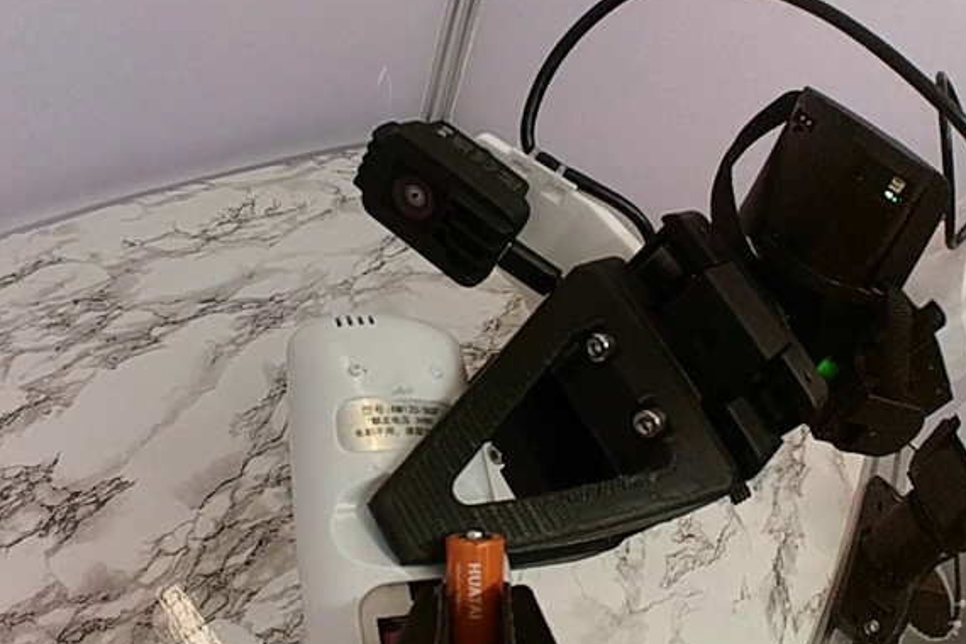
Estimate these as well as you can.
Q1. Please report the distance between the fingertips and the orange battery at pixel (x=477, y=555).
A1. 1.3 cm

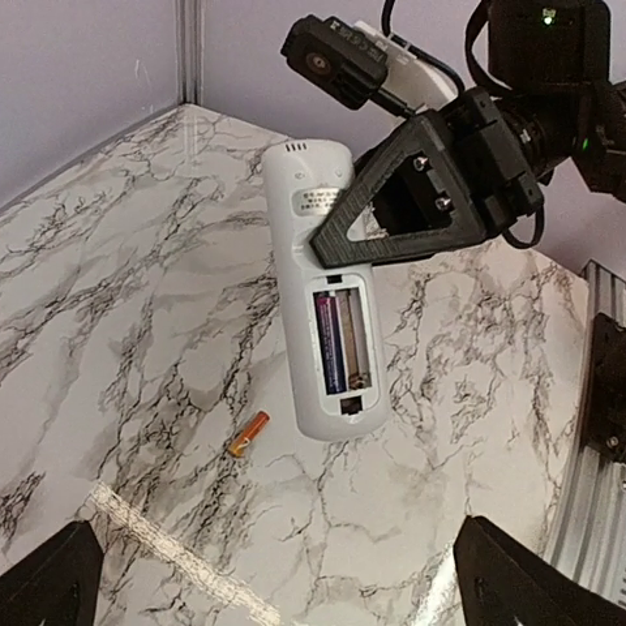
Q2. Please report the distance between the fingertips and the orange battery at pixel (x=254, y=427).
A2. 24.9 cm

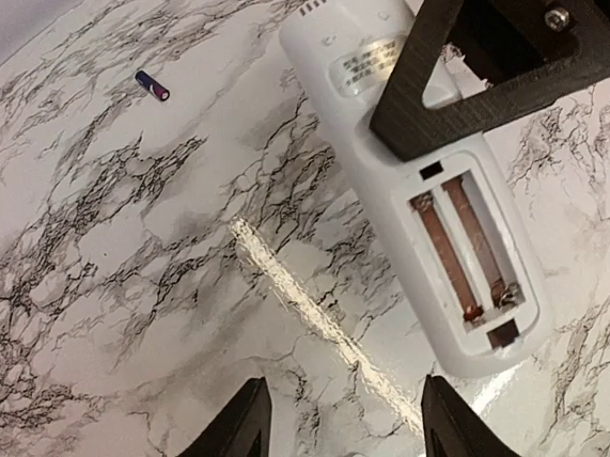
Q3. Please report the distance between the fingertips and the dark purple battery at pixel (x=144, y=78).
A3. 28.9 cm

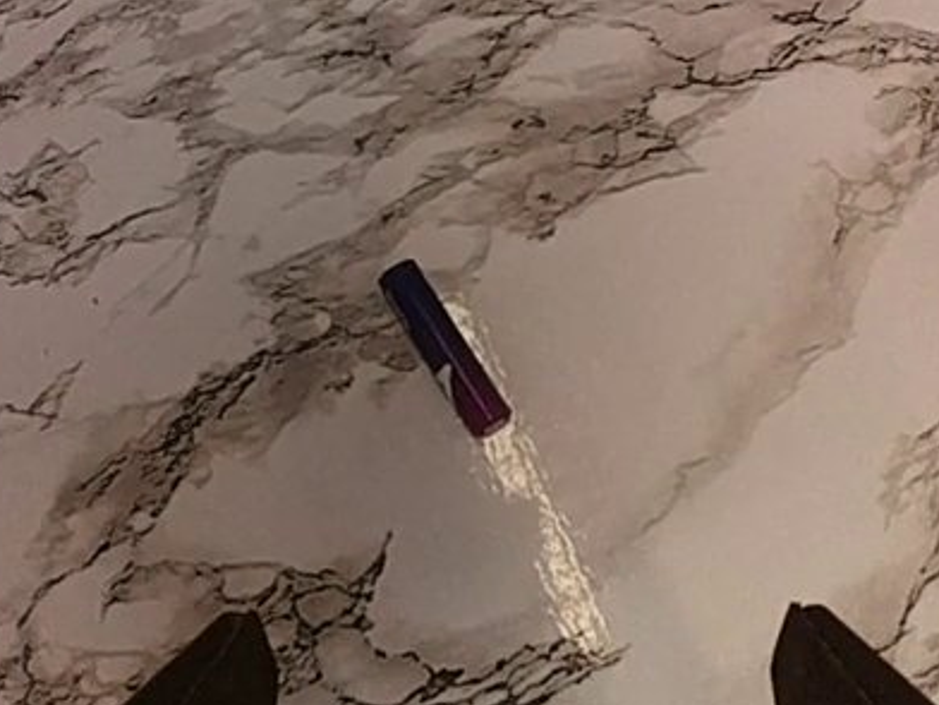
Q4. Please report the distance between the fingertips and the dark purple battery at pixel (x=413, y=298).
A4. 10.1 cm

